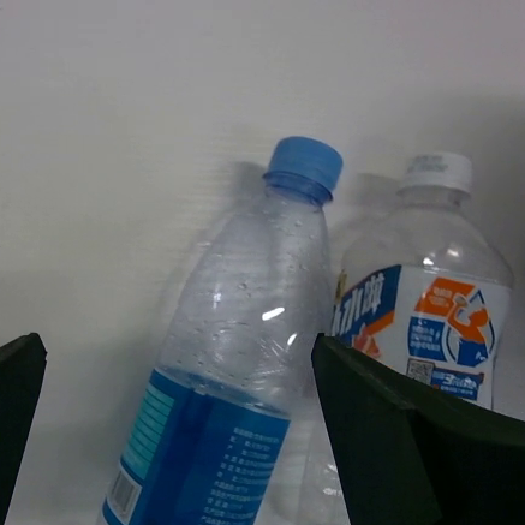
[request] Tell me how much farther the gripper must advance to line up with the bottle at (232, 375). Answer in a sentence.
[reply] The bottle at (232, 375) lies ahead of the gripper tips, along the gripper axis, by 1.1 centimeters.
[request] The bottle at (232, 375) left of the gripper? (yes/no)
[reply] no
